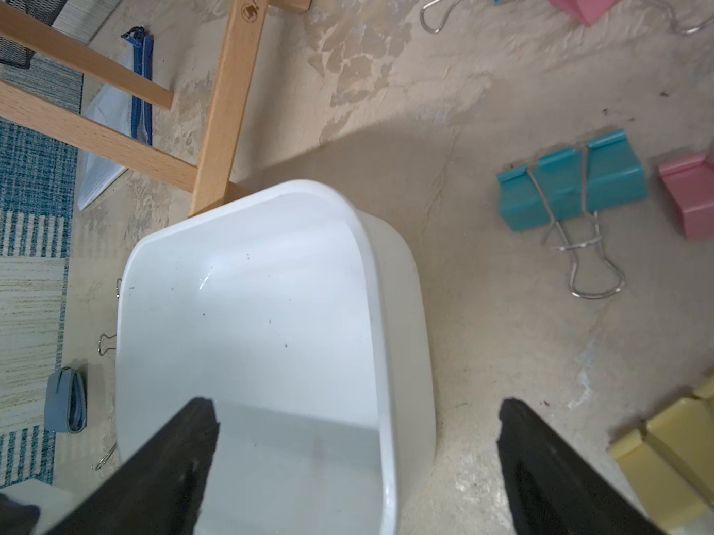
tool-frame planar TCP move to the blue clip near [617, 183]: Right by 97 mm / up by 43 mm.
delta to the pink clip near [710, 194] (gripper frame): Right by 118 mm / up by 45 mm / forward by 46 mm.
